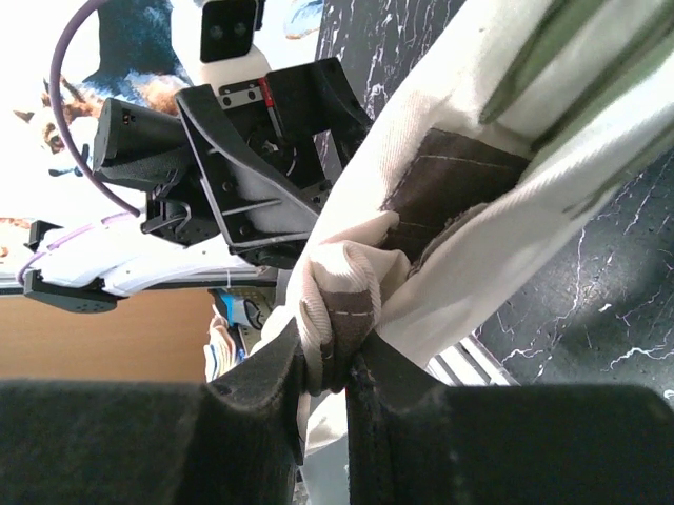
What's the camera depth reading for the surface at column 91, row 64? (Unit: meters) Round it. Just the number. Answer: 0.63
What's the camera depth reading for the bunched cuff located at column 342, row 300? (Unit: meters) Round it. Just the number. Answer: 0.10
What's the camera depth reading for the surface at column 355, row 150? (Unit: meters) Round it. Just the number. Answer: 0.30
